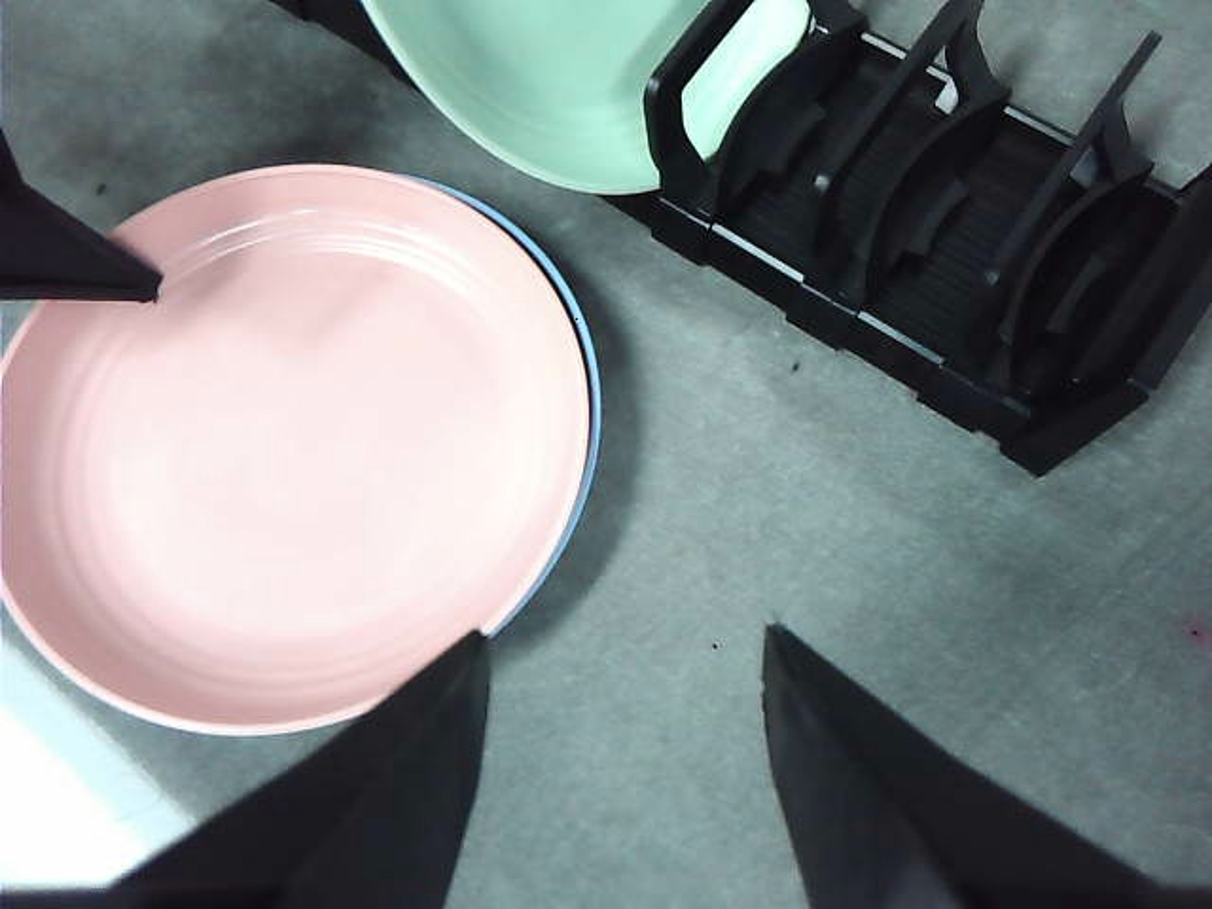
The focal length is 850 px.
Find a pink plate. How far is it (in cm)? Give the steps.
Position in the image: (292, 474)
Opposite edges: (294, 167), (294, 730)
Apparent size = 730 - 167 = 563 px
Real size: about 20.3 cm
Distance = focal length * real size / apparent size = 850 * 20.3 / 563 = 30.6 cm
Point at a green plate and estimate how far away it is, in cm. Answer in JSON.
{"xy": [540, 80], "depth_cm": 30.0}
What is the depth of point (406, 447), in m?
0.316
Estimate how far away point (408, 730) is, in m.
0.092
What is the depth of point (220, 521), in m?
0.311
